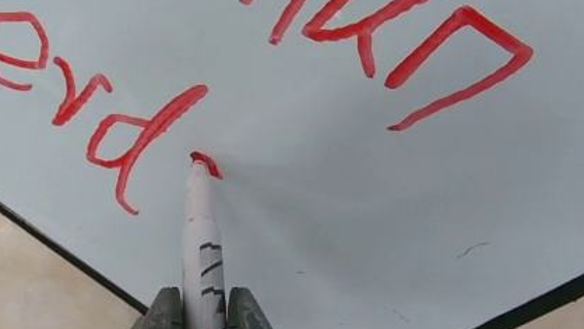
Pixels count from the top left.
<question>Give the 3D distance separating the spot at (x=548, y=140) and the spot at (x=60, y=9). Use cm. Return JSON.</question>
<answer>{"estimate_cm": 13.1}</answer>
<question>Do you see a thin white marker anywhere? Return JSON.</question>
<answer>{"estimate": true}</answer>
